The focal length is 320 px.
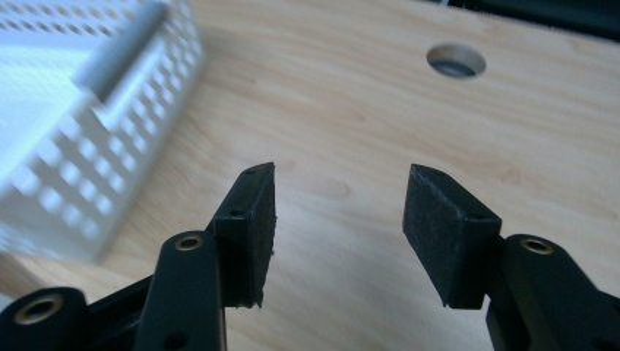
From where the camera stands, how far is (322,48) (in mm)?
289

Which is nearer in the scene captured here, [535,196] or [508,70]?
[535,196]

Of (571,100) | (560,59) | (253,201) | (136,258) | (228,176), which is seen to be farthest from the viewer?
(560,59)

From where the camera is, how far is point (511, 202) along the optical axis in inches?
7.64

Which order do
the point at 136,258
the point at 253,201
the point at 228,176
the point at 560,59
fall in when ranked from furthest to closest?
1. the point at 560,59
2. the point at 228,176
3. the point at 136,258
4. the point at 253,201

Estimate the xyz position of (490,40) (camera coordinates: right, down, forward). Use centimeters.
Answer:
(16.7, -12.5, 29.1)

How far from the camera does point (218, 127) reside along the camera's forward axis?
0.235 metres

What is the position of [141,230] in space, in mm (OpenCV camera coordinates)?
(-101, 33, 189)

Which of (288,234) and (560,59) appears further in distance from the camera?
(560,59)

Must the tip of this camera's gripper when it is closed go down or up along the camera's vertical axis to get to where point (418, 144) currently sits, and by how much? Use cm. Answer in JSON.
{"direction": "up", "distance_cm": 2.8}

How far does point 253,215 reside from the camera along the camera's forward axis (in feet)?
0.244

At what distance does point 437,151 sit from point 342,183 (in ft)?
0.235

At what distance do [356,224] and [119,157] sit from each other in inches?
5.77

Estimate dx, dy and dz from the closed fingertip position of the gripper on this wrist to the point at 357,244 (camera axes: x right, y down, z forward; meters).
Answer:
(0.018, 0.033, 0.068)

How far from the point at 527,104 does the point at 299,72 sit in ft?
0.594

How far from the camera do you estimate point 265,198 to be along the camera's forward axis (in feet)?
0.295

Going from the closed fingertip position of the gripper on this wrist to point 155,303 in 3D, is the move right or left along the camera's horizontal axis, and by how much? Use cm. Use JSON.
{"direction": "left", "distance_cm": 3.4}

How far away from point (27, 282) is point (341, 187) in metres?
0.184

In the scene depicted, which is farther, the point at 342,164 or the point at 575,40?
the point at 575,40

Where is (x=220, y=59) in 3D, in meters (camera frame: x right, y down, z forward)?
(-0.080, -0.103, 0.283)

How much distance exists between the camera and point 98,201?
177 millimetres

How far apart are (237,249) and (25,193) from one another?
5.04 inches

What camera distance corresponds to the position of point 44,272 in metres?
0.175

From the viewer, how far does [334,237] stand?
0.183m

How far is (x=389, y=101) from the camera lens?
24.7 centimetres

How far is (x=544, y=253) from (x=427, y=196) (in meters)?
0.031

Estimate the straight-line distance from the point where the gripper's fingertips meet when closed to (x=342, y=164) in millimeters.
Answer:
103
